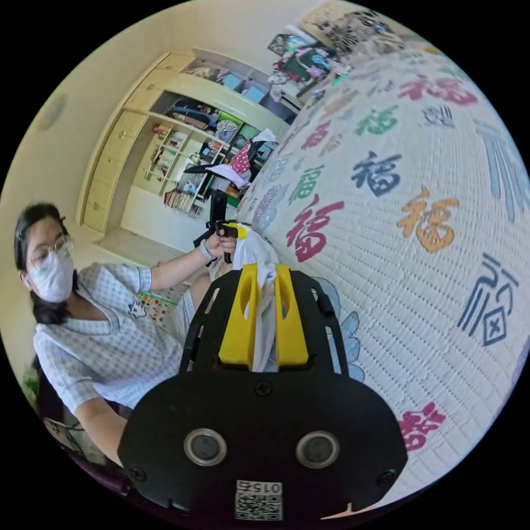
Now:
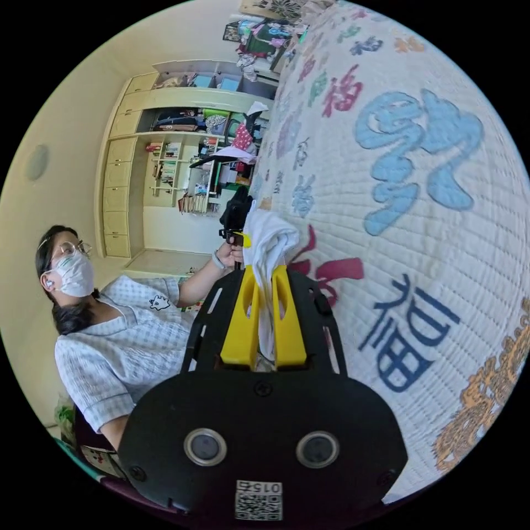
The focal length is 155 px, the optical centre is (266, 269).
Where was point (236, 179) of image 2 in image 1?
[226, 189]
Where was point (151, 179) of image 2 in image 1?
[147, 162]
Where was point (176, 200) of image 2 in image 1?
[164, 190]
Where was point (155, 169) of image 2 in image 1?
[154, 153]
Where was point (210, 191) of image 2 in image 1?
[198, 194]
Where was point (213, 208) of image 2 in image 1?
[197, 210]
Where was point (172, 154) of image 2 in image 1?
[175, 143]
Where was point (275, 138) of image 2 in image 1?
[259, 196]
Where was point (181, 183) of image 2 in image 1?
[174, 175]
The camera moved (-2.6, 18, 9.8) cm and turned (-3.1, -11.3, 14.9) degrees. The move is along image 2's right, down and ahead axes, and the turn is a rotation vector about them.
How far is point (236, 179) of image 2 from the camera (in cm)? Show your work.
Match in image 1: (226, 189)
Lens distortion: too large to triangulate
Depth by eye: about 231.6 cm
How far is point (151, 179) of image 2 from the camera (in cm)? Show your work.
Match in image 1: (147, 162)
Lens distortion: too large to triangulate
Depth by eye: about 214.3 cm
